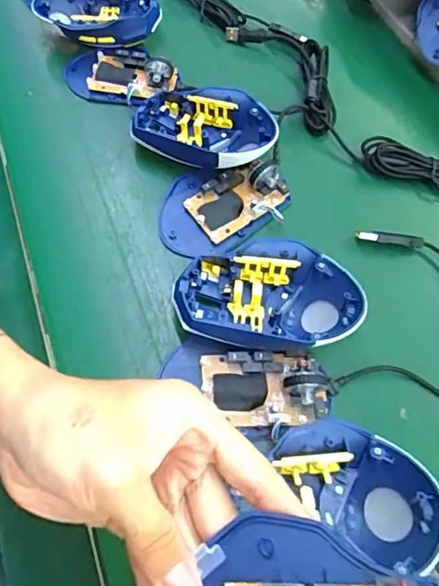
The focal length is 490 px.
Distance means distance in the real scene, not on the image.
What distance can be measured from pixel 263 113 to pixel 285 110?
0.139ft

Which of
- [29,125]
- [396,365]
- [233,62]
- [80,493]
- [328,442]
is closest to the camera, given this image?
[80,493]

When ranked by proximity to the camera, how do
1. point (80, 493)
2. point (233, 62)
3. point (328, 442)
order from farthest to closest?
1. point (233, 62)
2. point (328, 442)
3. point (80, 493)

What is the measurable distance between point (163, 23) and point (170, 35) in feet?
0.055

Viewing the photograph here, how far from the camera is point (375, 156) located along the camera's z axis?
1.345 feet

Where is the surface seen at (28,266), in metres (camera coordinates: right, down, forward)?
(-0.149, -0.023, 0.369)

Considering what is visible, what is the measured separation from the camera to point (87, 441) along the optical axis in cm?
21.0

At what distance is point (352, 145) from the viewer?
419mm

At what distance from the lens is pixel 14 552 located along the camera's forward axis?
0.309 meters

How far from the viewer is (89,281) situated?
372mm

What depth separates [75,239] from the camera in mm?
381

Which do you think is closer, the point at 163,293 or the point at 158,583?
the point at 158,583

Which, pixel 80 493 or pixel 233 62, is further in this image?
pixel 233 62

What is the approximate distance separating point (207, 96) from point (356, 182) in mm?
147

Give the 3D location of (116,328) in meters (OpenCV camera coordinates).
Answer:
(-0.077, 0.021, 0.361)

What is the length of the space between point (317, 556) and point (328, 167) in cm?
30.2

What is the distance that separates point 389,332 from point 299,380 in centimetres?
8.8

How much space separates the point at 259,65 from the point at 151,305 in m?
0.265

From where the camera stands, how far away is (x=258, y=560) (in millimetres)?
226

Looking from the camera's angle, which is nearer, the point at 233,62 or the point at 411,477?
the point at 411,477

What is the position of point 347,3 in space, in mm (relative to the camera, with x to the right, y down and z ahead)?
(138, -314, 501)

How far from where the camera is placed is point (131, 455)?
0.213 meters

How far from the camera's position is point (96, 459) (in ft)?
0.680
